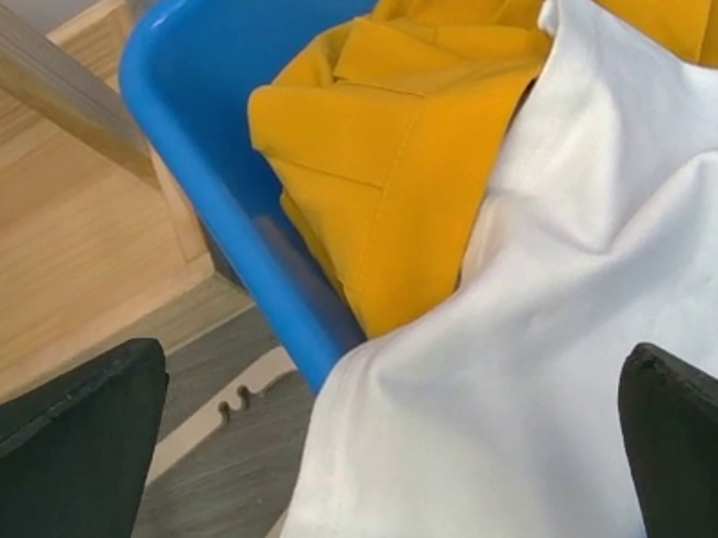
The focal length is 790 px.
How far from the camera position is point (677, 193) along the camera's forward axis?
0.903 ft

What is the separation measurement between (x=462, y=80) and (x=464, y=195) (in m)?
0.045

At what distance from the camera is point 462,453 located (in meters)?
0.255

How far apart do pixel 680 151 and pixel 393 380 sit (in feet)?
0.490

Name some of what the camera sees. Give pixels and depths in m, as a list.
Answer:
- white skirt (658,293): 0.287 m
- blue bin (204,57): 0.416 m
- yellow garment (440,93): 0.300 m

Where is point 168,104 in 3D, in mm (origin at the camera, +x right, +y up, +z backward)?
(-92, 80, -387)

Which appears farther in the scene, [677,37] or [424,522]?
[677,37]

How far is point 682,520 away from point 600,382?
0.168 meters

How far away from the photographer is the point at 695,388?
0.113 metres

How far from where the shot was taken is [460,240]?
0.301 metres

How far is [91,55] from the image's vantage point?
54.3cm

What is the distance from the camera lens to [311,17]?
0.436 m

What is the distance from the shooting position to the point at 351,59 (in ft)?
1.239

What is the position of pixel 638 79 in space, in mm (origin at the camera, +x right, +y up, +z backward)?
(112, 76, -306)

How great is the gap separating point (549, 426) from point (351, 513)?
0.073 metres

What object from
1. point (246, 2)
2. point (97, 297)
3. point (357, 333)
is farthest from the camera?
point (97, 297)

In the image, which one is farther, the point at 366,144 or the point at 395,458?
the point at 366,144

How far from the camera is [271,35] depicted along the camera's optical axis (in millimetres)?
429
